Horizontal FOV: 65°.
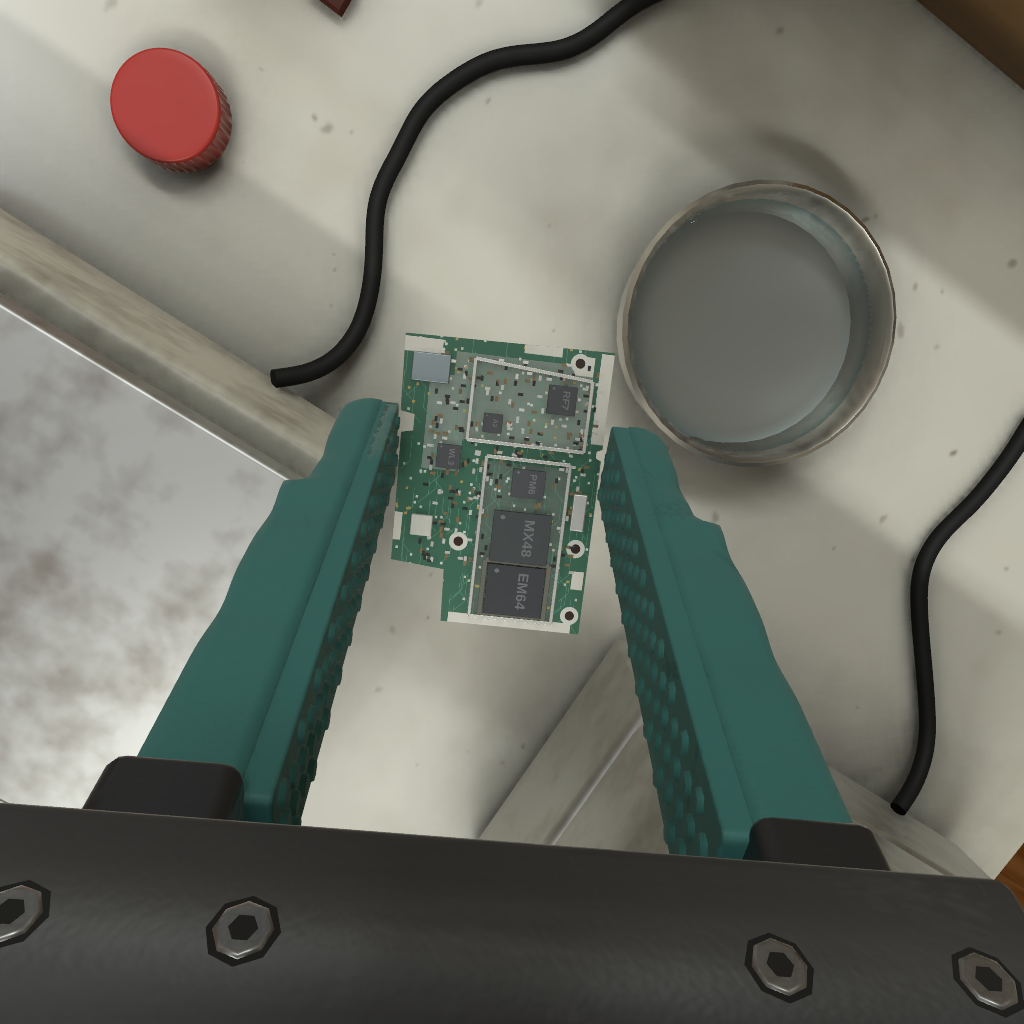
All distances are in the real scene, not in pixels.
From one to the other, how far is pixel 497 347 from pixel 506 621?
0.059m

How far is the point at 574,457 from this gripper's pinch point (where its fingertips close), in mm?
16

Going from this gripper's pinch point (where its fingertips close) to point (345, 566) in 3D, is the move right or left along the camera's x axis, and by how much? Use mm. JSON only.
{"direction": "left", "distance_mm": 21}

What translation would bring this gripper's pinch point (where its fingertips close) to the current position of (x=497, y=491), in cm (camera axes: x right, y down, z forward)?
(-0.1, 0.9, 0.3)

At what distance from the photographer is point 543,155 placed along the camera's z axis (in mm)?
268

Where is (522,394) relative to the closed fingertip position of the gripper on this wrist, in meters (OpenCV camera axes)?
(0.004, -0.012, 0.000)

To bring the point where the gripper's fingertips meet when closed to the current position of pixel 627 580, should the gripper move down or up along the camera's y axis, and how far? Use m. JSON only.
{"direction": "down", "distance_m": 0.025}

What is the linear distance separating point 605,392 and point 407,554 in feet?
0.180

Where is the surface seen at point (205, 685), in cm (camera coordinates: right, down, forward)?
(-3.3, 1.9, 8.6)

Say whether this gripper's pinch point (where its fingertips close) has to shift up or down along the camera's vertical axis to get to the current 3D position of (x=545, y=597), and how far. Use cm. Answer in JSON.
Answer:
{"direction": "down", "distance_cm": 3.2}

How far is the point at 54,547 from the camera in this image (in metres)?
0.197

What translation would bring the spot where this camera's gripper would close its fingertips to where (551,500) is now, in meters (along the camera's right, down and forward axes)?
(0.011, 0.011, 0.004)

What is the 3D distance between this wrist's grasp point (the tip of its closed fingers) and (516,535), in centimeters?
1.9

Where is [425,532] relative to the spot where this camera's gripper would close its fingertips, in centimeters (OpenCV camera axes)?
(-1.6, 1.7, 0.3)

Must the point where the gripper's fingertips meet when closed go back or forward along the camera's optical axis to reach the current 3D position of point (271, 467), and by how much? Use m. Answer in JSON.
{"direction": "forward", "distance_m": 0.030}

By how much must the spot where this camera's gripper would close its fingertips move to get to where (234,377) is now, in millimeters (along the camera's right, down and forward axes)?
(-78, -26, 62)

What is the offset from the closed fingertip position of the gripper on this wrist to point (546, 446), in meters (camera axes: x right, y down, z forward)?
(0.010, -0.001, 0.002)

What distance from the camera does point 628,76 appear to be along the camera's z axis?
26.5 centimetres

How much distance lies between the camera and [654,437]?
0.161 metres

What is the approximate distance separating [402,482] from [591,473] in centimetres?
4.0
